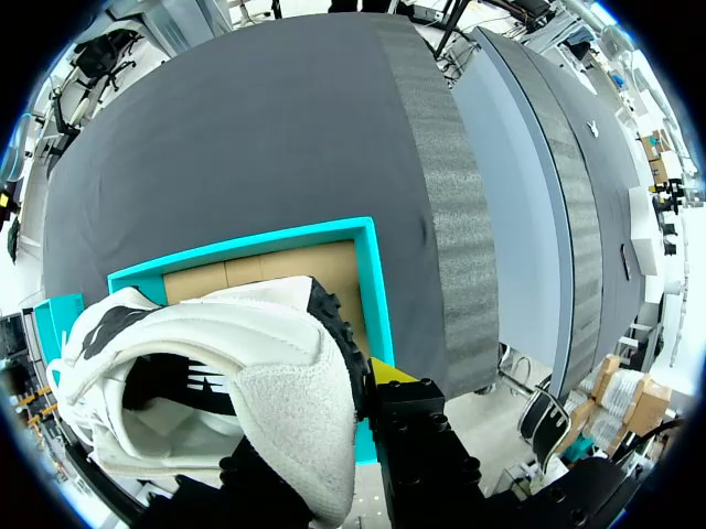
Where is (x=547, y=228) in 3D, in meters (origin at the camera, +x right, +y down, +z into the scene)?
(0.556, -0.117, 0.477)

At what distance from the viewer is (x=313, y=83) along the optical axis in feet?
1.104

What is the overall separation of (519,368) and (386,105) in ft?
4.923

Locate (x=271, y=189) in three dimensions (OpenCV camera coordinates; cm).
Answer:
(-12.5, -12.9, 34.0)

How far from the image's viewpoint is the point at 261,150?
336mm

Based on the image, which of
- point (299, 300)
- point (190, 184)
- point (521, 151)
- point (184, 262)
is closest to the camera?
point (299, 300)

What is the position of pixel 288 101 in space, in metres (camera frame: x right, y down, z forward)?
(-0.114, -0.309, 0.335)

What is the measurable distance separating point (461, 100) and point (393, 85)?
0.584m

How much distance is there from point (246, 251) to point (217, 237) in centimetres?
11.8

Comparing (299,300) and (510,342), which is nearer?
(299,300)

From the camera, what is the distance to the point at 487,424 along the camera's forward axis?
1216 mm

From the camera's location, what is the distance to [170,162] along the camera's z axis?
1.055ft

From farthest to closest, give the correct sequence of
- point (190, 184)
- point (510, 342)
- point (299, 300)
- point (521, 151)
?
point (510, 342)
point (521, 151)
point (190, 184)
point (299, 300)

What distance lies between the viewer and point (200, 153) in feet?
1.072

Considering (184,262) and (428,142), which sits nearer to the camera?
(184,262)

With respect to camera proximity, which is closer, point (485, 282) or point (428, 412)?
point (428, 412)

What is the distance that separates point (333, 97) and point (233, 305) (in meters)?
0.421

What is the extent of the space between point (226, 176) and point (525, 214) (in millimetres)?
784

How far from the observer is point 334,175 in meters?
0.346

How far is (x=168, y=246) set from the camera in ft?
1.079

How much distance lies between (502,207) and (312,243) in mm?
698

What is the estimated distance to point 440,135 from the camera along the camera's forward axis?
1.175 ft

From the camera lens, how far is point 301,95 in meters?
0.336
